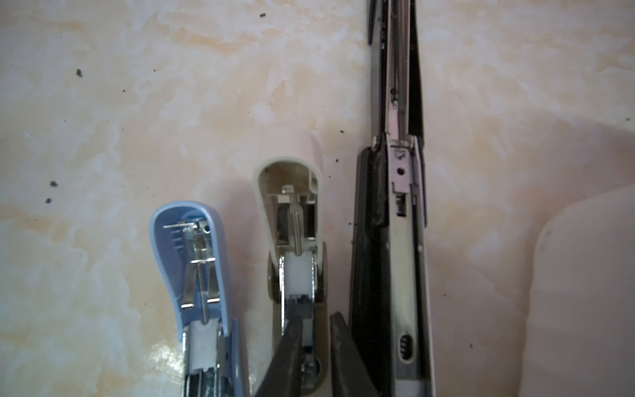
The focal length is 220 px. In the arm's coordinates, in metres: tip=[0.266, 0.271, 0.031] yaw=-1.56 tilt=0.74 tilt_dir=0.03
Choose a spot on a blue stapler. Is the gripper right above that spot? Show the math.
Blue stapler: pixel (192, 262)
Going straight down, the gripper lands at: (313, 322)
Gap right in the picture ≈ -0.056 m
Gap up in the picture ≈ 0.025 m
Picture right, in the arm's axes = (cos(yaw), sin(yaw)) = (cos(-1.56), sin(-1.56)) = (0.011, -1.000)
Picture up, in the arm's axes = (-sin(yaw), cos(yaw)) = (1.000, 0.011)
Move = gap right × picture right + gap up × picture up = -0.056 × (0.011, -1.000) + 0.025 × (1.000, 0.011) = (0.024, 0.056) m
Goal = tip + move = (0.266, 0.271) + (0.024, 0.056) = (0.290, 0.327) m
Distance to move = √(0.024² + 0.056²) = 0.061 m
Lined up (within 0.02 m)? 0.061 ≥ 0.02, so no
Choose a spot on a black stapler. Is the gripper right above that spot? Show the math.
Black stapler: pixel (402, 205)
Going straight down, the gripper lands at: (313, 322)
Gap right in the picture ≈ 0.042 m
Gap up in the picture ≈ 0.048 m
Picture right, in the arm's axes = (cos(yaw), sin(yaw)) = (cos(-1.56), sin(-1.56)) = (0.011, -1.000)
Picture up, in the arm's axes = (-sin(yaw), cos(yaw)) = (1.000, 0.011)
Move = gap right × picture right + gap up × picture up = 0.042 × (0.011, -1.000) + 0.048 × (1.000, 0.011) = (0.048, -0.041) m
Goal = tip + move = (0.266, 0.271) + (0.048, -0.041) = (0.314, 0.230) m
Distance to move = √(0.048² + (-0.041)²) = 0.063 m
Lined up (within 0.02 m)? 0.063 ≥ 0.02, so no
